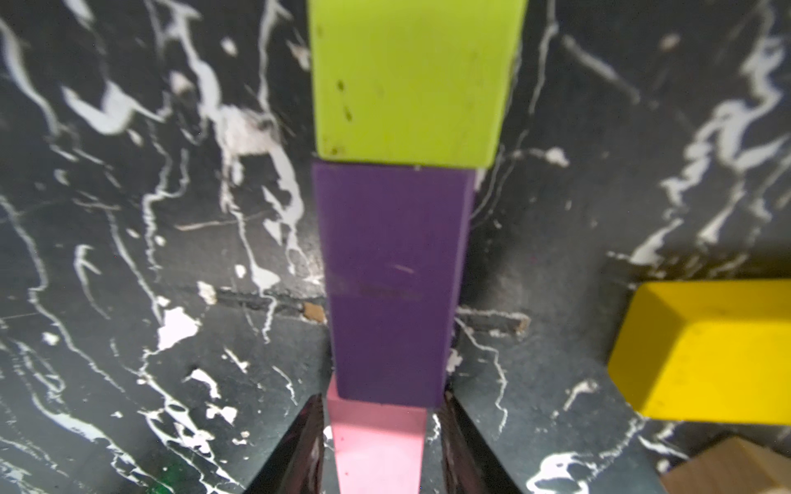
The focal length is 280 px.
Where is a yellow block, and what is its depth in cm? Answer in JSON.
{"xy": [701, 354], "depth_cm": 5.9}
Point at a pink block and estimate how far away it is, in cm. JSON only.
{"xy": [377, 433], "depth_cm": 8.1}
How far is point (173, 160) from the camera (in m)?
0.068
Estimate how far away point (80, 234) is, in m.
0.081
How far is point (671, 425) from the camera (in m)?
0.089
